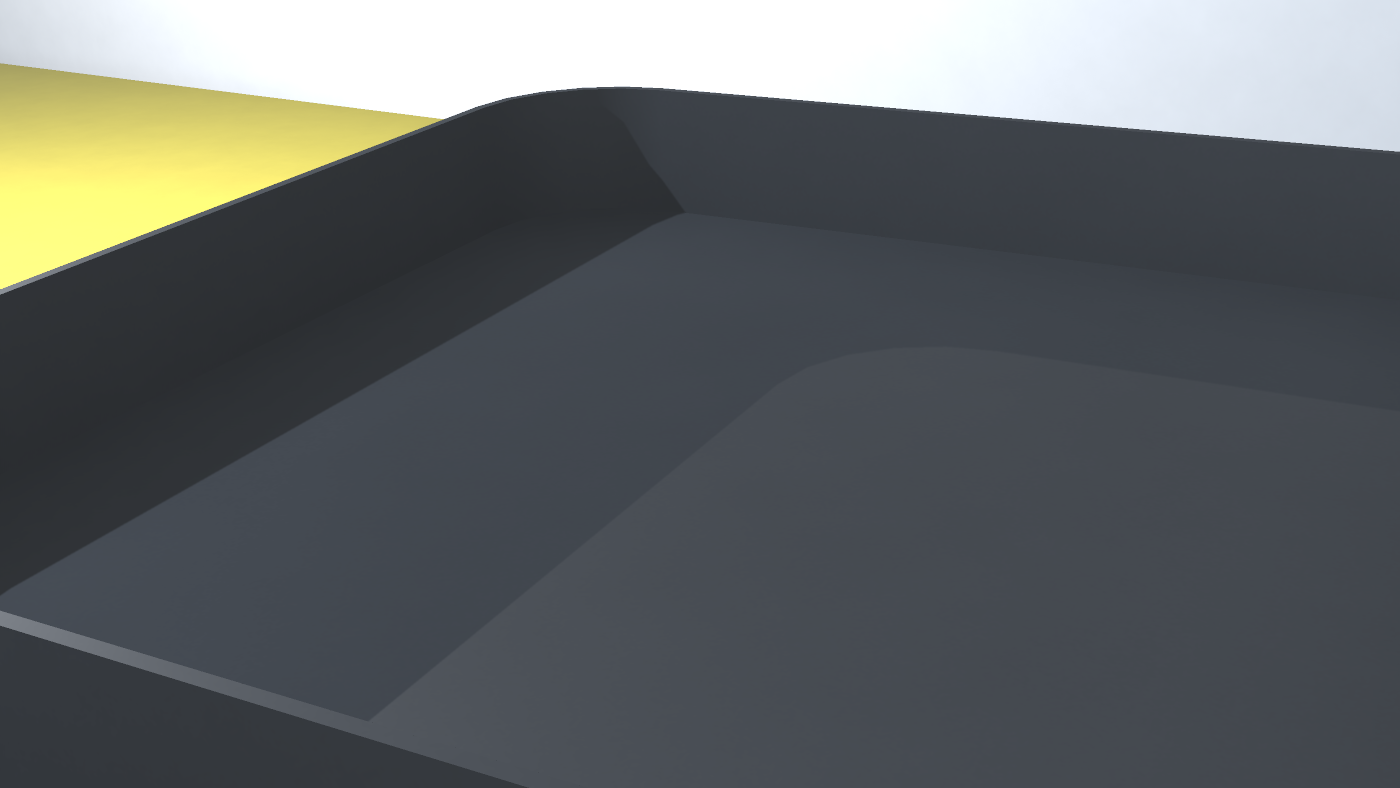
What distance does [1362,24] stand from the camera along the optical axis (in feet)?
7.11

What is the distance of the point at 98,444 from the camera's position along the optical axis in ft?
0.89

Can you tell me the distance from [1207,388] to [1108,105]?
2.20 metres

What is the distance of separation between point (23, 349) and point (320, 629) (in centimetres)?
8.2

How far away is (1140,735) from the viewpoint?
0.19 m

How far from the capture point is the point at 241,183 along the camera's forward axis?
267.7 centimetres

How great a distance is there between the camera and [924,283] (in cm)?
33.1

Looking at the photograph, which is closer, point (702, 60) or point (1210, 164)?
point (1210, 164)

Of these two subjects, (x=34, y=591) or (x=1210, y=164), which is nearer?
(x=34, y=591)

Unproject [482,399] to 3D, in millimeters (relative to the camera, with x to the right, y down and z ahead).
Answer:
(-37, 1, 284)

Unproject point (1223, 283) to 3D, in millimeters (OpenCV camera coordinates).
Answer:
(101, -21, 325)

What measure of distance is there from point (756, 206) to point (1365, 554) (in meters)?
0.18

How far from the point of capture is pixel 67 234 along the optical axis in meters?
2.45

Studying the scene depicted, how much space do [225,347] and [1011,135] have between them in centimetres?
15.8

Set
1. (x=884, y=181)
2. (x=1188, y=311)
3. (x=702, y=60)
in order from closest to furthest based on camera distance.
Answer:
1. (x=1188, y=311)
2. (x=884, y=181)
3. (x=702, y=60)

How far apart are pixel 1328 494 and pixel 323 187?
187 millimetres

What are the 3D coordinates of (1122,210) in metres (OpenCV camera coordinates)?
(0.083, -0.036, 0.332)

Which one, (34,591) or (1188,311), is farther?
(1188,311)

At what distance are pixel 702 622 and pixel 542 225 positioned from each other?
0.581 ft

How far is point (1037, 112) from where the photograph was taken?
2.44m

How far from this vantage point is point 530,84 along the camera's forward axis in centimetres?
290.6

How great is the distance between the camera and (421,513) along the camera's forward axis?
245mm

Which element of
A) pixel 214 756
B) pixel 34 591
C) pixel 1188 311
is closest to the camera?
pixel 214 756
